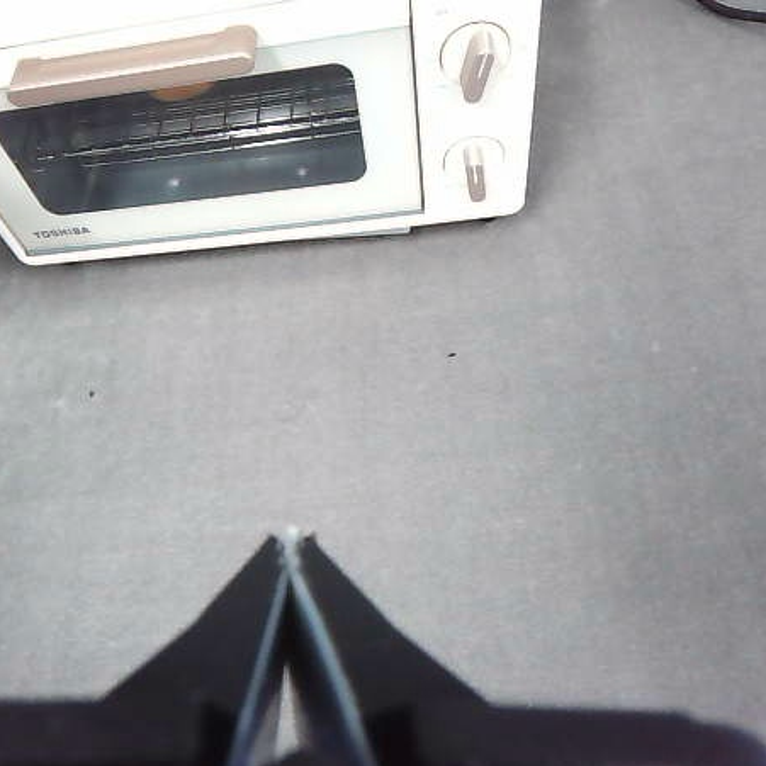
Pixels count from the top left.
how wide would u say the beige handle is
[cm] A rough figure will do. 2
What is the true length of the beige handle, not its size in pixels (cm)? A rough figure will do. 13
